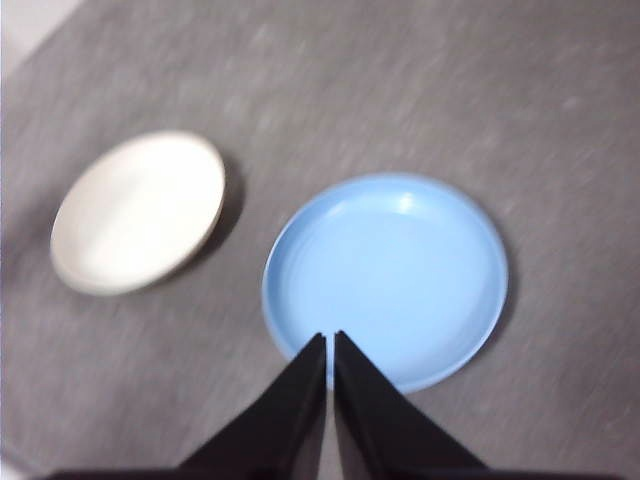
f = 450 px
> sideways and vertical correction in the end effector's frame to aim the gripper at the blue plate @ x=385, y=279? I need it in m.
0.05 metres right and 0.10 metres down.
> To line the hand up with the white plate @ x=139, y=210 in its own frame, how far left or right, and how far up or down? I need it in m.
0.21 metres left and 0.08 metres down.
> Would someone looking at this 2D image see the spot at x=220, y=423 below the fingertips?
Yes.
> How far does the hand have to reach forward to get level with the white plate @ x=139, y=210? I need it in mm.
Around 375 millimetres.
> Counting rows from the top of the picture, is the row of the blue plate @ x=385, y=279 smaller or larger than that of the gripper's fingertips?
Smaller.
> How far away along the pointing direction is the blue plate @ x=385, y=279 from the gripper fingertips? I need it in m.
Around 0.25 metres.
